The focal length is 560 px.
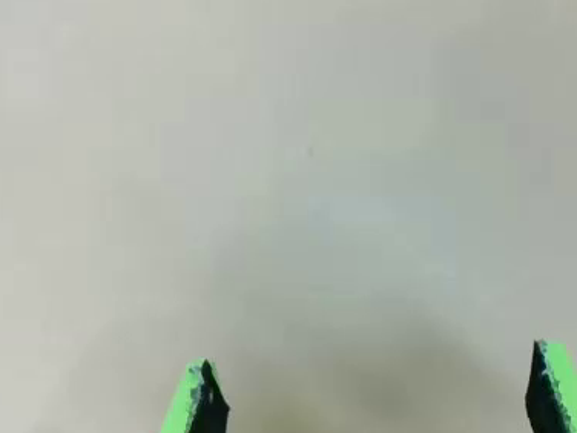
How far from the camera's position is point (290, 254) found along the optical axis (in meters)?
0.247

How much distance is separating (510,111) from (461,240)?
71 mm

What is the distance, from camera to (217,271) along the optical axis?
0.246 metres

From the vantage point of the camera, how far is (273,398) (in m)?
0.239

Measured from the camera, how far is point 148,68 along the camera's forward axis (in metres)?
0.258

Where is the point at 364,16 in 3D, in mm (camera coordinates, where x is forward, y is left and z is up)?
(264, -36, 100)

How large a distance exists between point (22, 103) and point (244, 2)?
0.400ft

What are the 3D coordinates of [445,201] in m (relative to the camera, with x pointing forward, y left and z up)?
(0.251, -0.073, 0.007)

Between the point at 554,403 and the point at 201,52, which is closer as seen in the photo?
the point at 554,403

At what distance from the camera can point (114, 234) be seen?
0.248m

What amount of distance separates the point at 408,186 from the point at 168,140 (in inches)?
4.46

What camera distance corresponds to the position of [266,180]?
25.2 cm

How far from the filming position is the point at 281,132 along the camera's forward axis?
255 mm

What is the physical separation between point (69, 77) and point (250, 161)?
10.2 cm

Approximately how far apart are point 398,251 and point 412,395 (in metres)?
0.066

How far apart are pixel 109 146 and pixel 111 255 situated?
5.1 cm

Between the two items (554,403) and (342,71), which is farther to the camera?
(342,71)

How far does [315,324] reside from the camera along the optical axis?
24.3cm

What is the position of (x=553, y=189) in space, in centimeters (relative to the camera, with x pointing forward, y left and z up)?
(25.3, -13.0, 1.4)

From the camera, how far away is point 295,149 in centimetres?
25.4

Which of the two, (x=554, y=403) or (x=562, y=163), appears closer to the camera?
(x=554, y=403)
